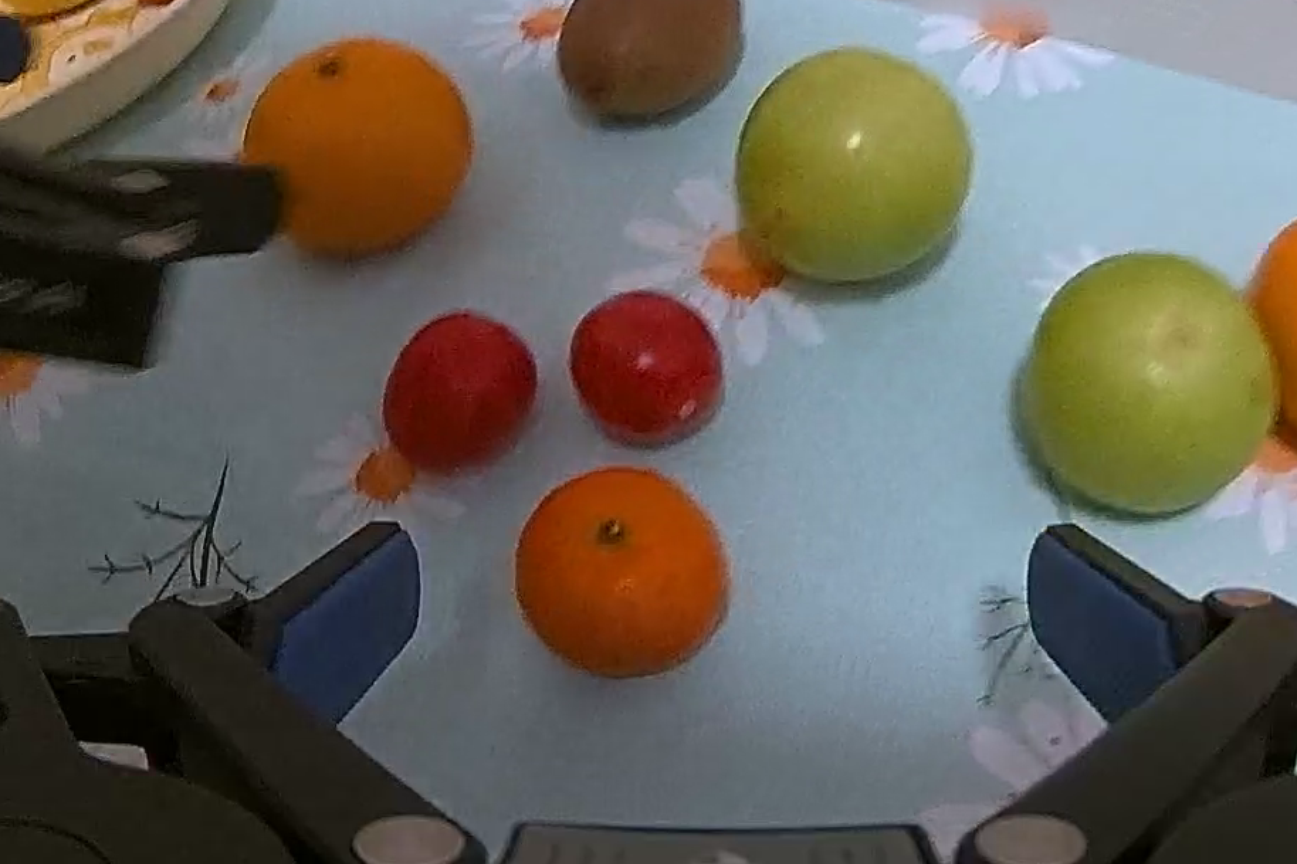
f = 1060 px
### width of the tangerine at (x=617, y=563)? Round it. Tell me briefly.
The real width of the tangerine at (x=617, y=563) is roughly 0.04 metres.

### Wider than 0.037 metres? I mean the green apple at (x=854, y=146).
yes

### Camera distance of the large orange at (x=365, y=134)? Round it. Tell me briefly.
Seen from the camera, the large orange at (x=365, y=134) lies at a depth of 0.25 metres.

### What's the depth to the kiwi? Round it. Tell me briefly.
The distance between the lens and the kiwi is 0.29 metres.

